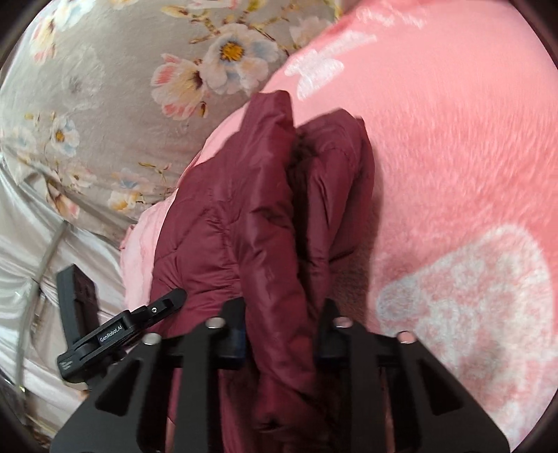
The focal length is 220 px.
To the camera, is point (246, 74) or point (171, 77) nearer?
point (171, 77)

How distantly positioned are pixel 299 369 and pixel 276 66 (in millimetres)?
666

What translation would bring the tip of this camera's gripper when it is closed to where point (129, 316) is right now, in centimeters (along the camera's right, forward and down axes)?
(-12.5, 0.5, 3.9)

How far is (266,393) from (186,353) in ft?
0.122

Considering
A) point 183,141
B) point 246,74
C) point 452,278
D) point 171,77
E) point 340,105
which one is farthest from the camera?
point 183,141

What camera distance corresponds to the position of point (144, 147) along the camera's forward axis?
0.575 meters

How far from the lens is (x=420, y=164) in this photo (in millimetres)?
122

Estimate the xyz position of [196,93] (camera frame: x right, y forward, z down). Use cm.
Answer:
(-23.4, 49.0, -37.4)

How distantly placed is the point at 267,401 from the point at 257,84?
67.4cm

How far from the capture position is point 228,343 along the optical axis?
0.073 meters

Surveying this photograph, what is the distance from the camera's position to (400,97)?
0.528 feet

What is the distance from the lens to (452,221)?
0.092 meters

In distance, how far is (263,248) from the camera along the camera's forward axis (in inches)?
3.51

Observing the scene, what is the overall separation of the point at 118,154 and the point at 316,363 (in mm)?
803

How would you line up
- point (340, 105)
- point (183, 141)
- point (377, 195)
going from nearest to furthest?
point (377, 195) → point (340, 105) → point (183, 141)

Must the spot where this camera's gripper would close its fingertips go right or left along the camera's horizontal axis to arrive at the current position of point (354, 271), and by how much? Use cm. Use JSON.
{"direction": "right", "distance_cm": 4.7}

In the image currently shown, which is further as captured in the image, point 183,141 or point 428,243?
point 183,141

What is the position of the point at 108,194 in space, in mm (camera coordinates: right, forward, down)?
(-710, 681, -131)

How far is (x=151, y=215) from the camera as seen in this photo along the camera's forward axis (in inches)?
29.26

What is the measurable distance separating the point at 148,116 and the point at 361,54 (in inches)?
22.78

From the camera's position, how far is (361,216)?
12.2 cm

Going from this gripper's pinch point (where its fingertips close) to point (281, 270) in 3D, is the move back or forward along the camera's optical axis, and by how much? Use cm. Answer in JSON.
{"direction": "back", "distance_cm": 4.2}

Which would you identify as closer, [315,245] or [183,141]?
[315,245]

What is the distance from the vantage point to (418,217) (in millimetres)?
111

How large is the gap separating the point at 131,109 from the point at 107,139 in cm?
14.8

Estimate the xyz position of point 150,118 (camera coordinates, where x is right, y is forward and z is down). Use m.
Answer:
(-0.383, 0.494, -0.321)

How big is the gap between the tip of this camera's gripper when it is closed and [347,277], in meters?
0.044
